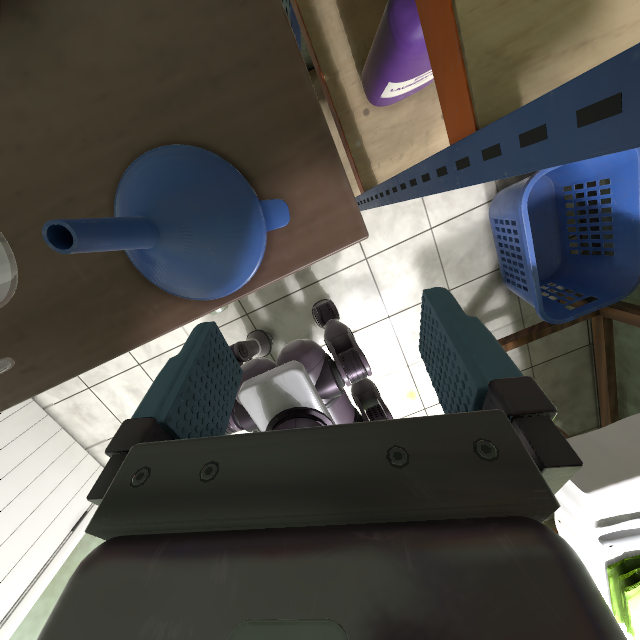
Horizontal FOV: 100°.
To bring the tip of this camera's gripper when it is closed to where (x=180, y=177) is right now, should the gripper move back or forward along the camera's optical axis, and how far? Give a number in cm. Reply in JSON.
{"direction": "forward", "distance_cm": 3.7}

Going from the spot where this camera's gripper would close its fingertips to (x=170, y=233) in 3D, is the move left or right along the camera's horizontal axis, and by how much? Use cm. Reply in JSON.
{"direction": "left", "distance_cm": 8.6}

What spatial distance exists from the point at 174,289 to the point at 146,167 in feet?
0.278

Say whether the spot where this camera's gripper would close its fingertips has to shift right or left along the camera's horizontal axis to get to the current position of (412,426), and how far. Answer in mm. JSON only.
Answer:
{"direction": "right", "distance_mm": 21}

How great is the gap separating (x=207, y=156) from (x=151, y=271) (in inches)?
3.58

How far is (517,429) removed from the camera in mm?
65

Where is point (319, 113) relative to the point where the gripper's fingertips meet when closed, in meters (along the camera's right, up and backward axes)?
(-0.001, 0.157, -0.060)

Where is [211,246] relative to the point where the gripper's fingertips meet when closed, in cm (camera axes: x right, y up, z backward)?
(-7.3, 5.7, -4.5)

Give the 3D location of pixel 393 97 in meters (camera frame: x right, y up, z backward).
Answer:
(0.140, 0.423, -0.504)

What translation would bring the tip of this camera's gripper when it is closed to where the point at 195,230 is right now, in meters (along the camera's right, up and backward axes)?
(-0.078, 0.063, -0.033)

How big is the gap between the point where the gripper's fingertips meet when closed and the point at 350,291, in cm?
110.4

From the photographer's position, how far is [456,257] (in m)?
1.186

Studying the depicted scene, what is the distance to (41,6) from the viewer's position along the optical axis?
16.6 cm

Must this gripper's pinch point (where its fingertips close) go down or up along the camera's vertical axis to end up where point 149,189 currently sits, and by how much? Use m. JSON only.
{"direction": "up", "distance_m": 0.086}

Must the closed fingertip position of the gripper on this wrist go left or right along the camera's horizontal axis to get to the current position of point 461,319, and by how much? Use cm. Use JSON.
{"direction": "right", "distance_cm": 5.0}

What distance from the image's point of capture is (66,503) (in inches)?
50.26

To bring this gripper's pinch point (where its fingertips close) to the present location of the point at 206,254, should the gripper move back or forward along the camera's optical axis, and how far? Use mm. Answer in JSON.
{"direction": "forward", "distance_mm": 46}

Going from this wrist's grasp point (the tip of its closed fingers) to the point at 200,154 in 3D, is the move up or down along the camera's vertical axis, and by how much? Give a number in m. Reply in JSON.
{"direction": "up", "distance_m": 0.125}

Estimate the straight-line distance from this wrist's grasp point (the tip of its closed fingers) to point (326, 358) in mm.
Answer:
628

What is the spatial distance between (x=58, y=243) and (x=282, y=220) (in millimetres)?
141
